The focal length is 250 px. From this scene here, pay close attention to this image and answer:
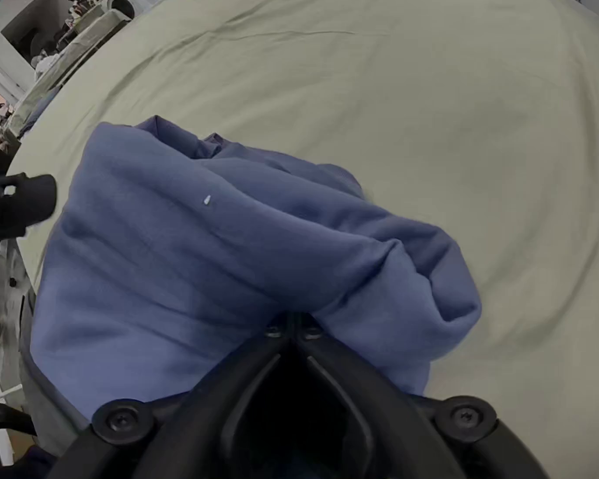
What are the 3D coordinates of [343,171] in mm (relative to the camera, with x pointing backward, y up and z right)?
(-127, 36, 24)

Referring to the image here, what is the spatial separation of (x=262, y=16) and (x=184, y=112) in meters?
0.182

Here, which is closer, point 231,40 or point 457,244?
point 457,244

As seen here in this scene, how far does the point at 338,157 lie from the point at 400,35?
0.155 m

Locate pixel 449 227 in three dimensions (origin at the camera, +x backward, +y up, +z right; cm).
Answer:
(-10.6, 0.4, 7.2)

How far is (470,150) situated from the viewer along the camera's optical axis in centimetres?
11.4

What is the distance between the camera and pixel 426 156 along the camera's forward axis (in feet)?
0.392

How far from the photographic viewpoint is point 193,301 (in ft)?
0.339

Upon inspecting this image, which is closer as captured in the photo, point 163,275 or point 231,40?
point 163,275

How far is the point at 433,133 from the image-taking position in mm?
123

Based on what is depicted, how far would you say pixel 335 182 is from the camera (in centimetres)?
12.2

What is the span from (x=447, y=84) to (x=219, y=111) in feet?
0.563

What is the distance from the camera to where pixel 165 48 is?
0.259 meters

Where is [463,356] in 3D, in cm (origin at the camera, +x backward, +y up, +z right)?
(-9.4, -5.7, 7.7)

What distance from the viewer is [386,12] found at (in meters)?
0.179

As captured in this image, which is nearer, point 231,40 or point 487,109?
point 487,109

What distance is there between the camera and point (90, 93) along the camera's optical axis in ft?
1.001

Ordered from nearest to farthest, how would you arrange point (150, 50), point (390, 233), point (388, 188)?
point (390, 233), point (388, 188), point (150, 50)

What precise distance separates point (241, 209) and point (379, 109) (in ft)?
0.364

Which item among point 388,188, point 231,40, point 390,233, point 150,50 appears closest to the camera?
point 390,233

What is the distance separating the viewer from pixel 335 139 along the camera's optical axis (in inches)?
5.32

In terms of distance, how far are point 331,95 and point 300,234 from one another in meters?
0.115

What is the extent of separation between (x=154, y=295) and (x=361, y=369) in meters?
0.096
